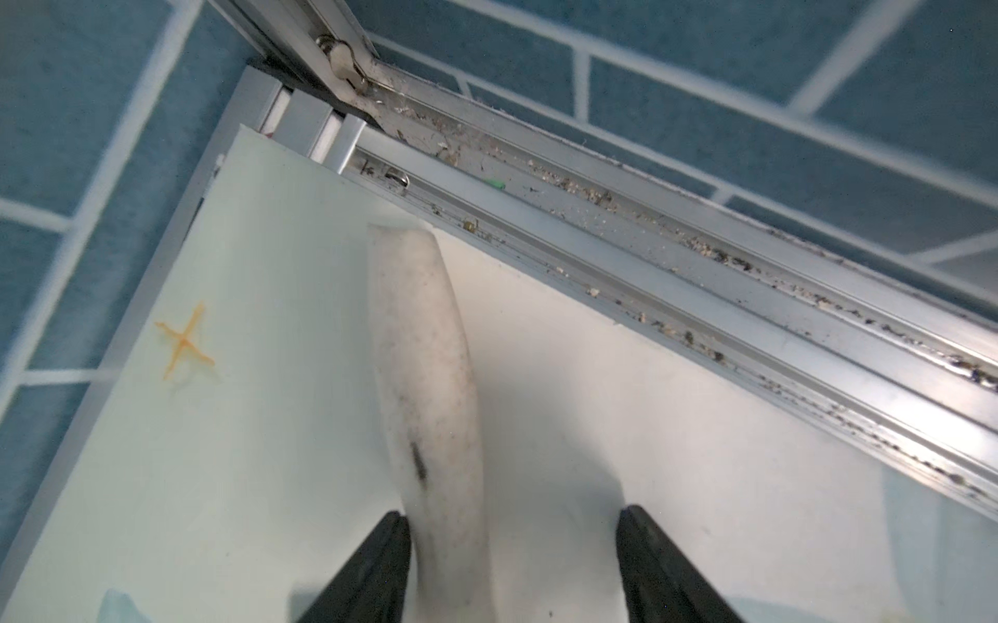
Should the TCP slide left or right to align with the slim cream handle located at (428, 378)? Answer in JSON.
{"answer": "left"}
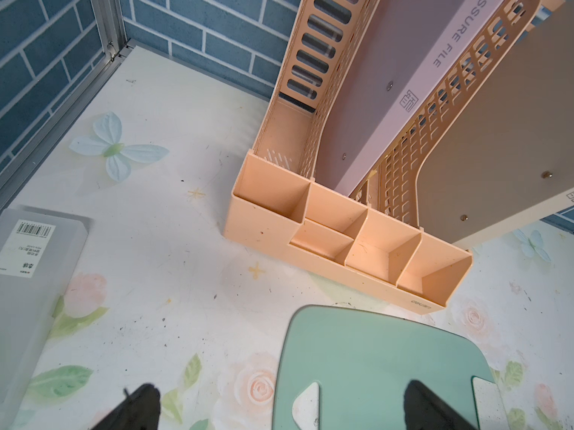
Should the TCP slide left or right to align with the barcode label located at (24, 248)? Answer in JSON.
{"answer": "left"}
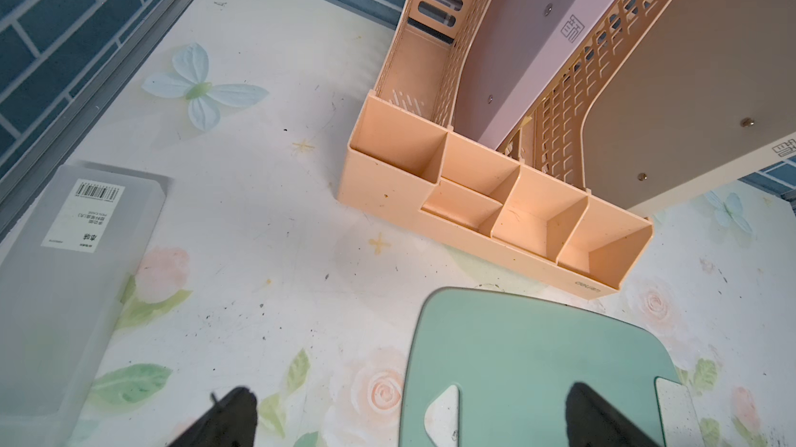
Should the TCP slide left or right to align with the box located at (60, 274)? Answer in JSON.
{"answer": "left"}
